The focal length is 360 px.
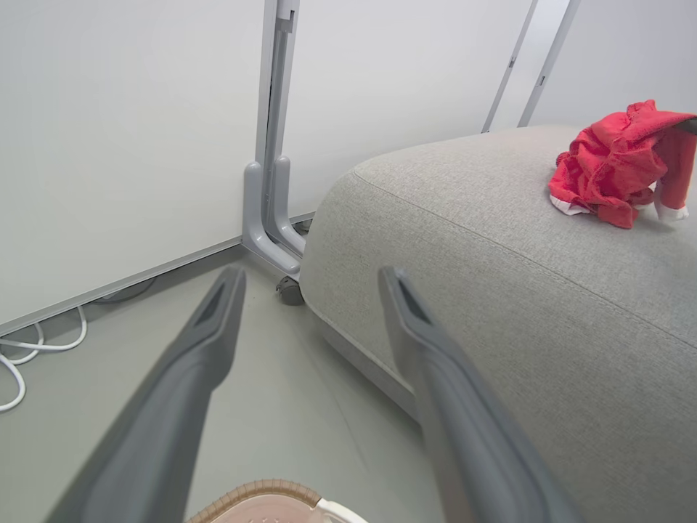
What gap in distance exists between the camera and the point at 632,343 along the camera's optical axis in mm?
300

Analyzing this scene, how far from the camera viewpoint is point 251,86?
0.589 metres

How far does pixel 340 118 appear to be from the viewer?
0.809 metres

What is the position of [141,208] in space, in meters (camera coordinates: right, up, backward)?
(-0.329, 0.085, -0.541)

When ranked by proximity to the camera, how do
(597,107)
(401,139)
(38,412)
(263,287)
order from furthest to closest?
(597,107), (401,139), (263,287), (38,412)

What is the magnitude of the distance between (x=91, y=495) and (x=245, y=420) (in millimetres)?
514

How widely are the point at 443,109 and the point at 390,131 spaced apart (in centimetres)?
26.4

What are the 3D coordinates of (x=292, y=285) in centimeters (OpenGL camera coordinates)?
(-11.1, -4.9, -70.3)

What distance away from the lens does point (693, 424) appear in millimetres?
277

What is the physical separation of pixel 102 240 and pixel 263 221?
1.143 feet

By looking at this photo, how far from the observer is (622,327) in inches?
12.03

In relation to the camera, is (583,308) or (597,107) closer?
(583,308)

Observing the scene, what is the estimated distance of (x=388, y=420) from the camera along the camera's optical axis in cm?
56.0

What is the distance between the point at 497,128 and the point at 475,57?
40.6 cm

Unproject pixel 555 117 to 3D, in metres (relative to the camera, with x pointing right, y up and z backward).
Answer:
(0.735, 0.514, -1.281)

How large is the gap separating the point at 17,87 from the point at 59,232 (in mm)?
192

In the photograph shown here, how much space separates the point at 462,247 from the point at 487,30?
102.9 cm

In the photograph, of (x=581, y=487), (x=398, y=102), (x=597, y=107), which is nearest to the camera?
(x=581, y=487)

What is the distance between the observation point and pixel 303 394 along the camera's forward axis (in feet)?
1.855

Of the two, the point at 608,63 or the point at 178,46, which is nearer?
the point at 178,46

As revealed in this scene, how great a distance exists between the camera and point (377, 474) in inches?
19.19

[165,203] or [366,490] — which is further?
[165,203]

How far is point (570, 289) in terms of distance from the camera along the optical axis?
1.073 ft
